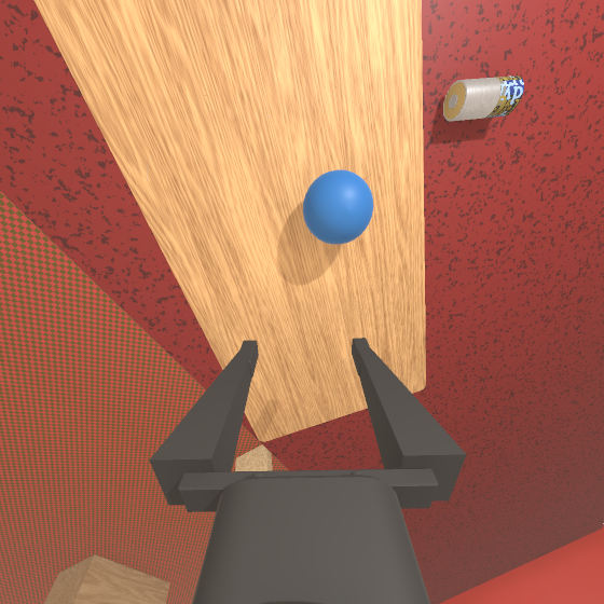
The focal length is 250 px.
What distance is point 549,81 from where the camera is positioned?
0.218 metres

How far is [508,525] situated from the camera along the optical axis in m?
0.644

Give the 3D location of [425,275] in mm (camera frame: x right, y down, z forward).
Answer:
(139, -30, 280)

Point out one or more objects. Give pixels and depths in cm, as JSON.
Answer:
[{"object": "ball", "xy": [338, 207], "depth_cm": 17.7}, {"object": "battery", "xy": [482, 97], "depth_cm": 19.1}]

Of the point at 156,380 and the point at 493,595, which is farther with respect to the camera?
the point at 156,380

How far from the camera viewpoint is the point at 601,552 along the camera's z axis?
0.762m

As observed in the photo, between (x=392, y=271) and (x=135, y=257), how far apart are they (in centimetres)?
24.9

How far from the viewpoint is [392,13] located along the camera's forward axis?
0.180m

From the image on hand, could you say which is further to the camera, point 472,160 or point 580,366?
point 580,366

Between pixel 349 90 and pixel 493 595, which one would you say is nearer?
pixel 349 90

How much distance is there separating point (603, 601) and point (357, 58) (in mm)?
1403

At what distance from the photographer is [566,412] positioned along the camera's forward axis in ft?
1.503

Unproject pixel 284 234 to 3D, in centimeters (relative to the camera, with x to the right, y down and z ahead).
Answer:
(-1.7, -6.3, 23.3)

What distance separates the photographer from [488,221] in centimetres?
26.5

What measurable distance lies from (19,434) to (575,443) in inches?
90.55

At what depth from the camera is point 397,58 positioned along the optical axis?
0.630 feet

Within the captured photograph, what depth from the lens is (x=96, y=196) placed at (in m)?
0.196

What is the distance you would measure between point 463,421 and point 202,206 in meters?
0.490
